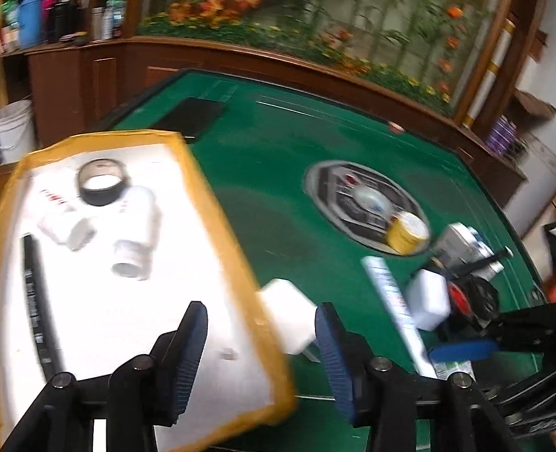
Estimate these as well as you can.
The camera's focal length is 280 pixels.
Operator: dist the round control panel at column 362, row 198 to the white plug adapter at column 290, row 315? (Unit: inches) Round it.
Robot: 9 inches.
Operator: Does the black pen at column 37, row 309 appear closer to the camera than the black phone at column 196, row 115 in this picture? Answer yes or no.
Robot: Yes.
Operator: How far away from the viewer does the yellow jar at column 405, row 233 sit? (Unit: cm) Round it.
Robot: 30 centimetres.
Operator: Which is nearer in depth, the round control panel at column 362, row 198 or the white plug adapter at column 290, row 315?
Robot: The white plug adapter.
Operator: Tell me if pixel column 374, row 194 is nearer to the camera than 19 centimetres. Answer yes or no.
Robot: No.
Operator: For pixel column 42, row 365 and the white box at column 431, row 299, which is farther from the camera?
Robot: The white box at column 431, row 299.
